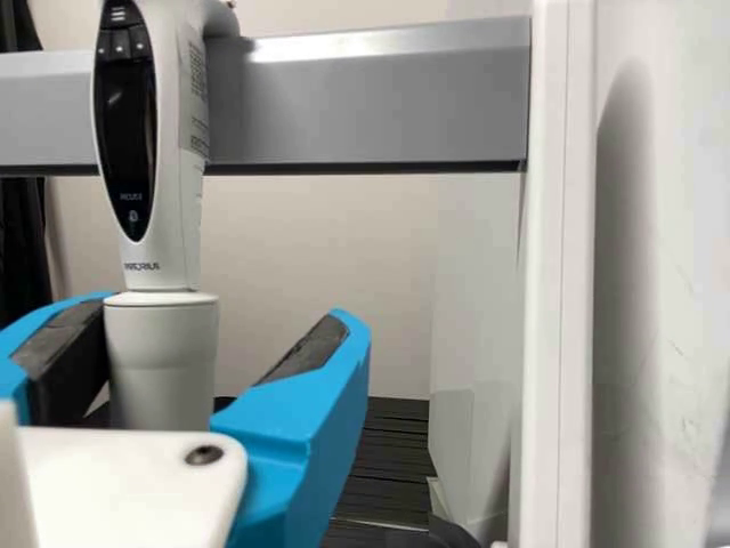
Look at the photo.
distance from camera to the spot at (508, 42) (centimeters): 17
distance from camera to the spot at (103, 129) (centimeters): 15
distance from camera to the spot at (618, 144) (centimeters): 18
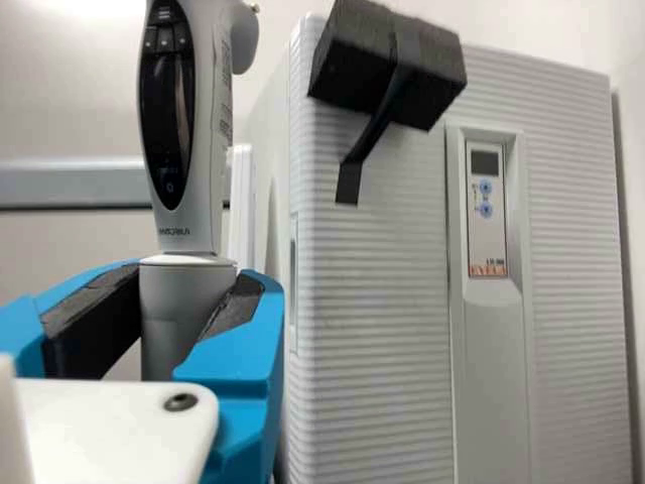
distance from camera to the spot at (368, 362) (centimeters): 33
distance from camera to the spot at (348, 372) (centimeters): 33
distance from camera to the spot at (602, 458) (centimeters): 38
